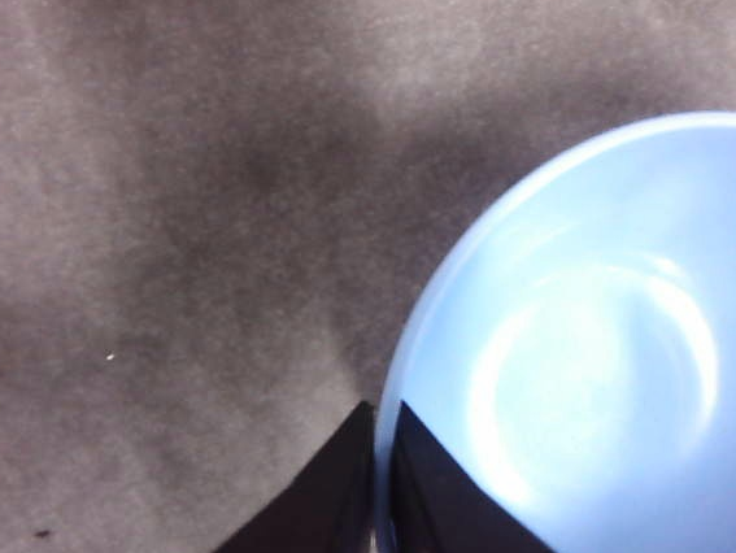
(1) How far into the scene is pixel (356, 299), counting from the camera in cm? Leave out the unit.
Solution: 16.8
(2) So how far is the blue bowl near (608, 380) from pixel (356, 299) in cm? Leave out the unit.
Solution: 7.4
(3) What's the depth to the blue bowl near (608, 380) in cm? Leave out the unit.
Solution: 16.3
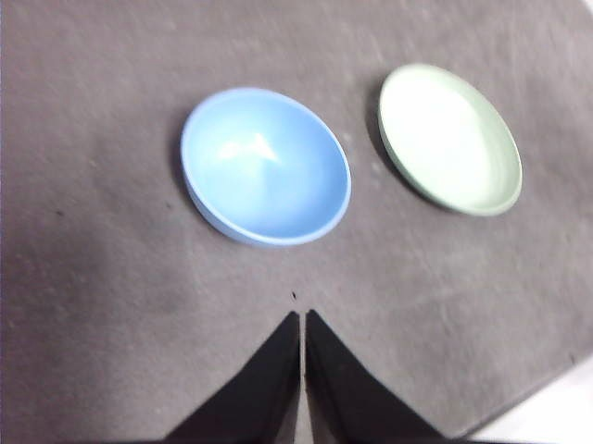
(4) How far into the scene is the bowl near (267, 167), counting from the camera in cm? Leave out the unit.
Solution: 38.2
(5) So how far is the plate near (449, 138) from the bowl near (267, 167) in cm? Leave out the unit.
Solution: 26.1
(6) What's the depth to pixel (273, 50) in cm? Leave out the unit.
Solution: 46.1
